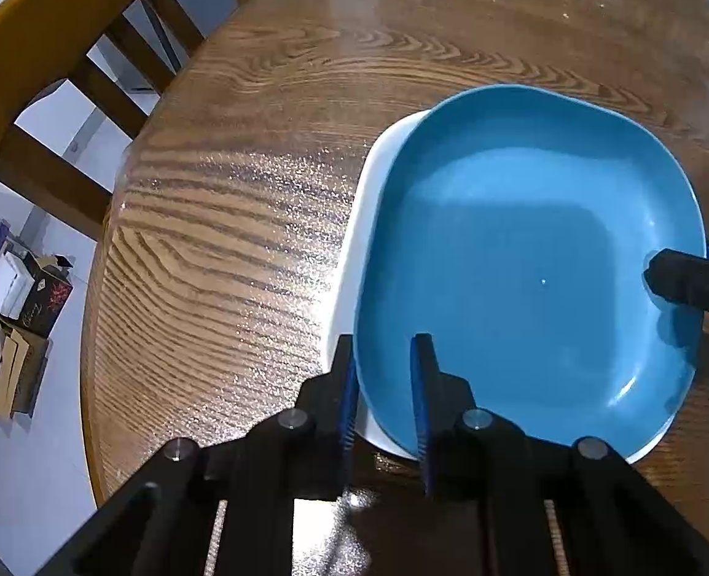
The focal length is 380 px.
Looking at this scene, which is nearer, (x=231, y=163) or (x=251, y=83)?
(x=231, y=163)

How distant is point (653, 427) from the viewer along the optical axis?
0.327 ft

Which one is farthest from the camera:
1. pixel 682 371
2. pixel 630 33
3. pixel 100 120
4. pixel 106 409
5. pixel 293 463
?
pixel 100 120

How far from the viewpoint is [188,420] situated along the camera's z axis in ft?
0.494

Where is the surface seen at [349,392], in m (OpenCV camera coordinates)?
(-0.002, 0.027, 0.096)

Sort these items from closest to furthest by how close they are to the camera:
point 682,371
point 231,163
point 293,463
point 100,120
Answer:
point 293,463 < point 682,371 < point 231,163 < point 100,120

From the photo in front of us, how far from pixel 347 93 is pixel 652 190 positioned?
17.3 cm

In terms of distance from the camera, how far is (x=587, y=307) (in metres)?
0.123

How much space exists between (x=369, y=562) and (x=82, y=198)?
11.08 inches

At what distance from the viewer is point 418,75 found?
203 millimetres

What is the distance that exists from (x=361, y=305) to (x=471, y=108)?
0.259ft

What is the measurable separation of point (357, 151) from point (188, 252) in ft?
0.331

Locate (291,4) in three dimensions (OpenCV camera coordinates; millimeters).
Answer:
(-59, -233, 246)

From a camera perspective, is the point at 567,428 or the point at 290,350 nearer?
the point at 567,428

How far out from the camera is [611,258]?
12.3 cm

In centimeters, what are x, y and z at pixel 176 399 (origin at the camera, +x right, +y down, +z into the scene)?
(-8.2, 5.2, 15.4)

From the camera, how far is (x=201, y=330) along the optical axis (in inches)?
6.43

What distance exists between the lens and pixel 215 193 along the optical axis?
7.34 inches

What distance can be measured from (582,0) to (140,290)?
0.432 meters

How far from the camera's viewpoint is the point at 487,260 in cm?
12.8

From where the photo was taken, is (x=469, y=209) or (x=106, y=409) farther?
(x=106, y=409)

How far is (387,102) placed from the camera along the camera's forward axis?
19.6cm

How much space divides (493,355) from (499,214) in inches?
2.03
